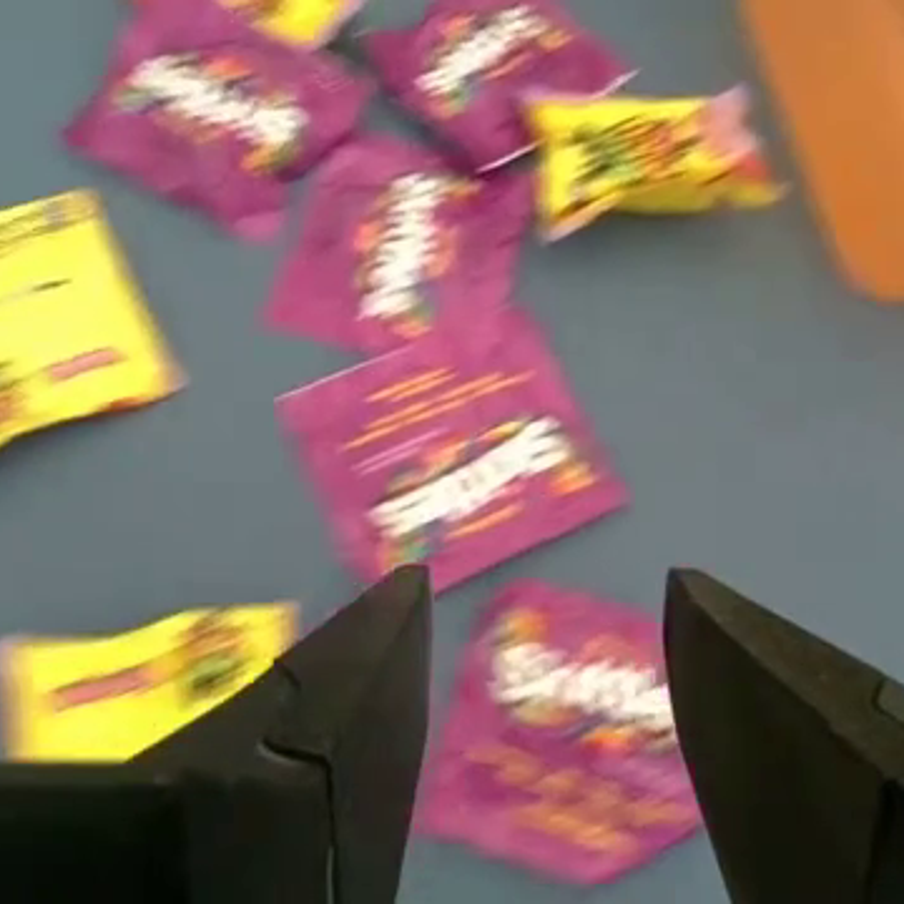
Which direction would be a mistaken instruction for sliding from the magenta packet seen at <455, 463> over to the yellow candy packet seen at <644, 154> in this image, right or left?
left
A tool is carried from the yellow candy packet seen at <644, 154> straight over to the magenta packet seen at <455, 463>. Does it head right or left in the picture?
left
